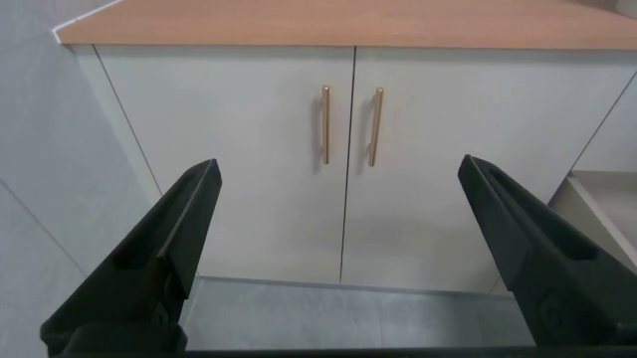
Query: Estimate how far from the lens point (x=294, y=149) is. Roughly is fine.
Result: around 56 centimeters
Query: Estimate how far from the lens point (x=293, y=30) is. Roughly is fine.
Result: around 43 centimeters
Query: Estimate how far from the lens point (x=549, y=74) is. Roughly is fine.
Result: around 43 centimeters
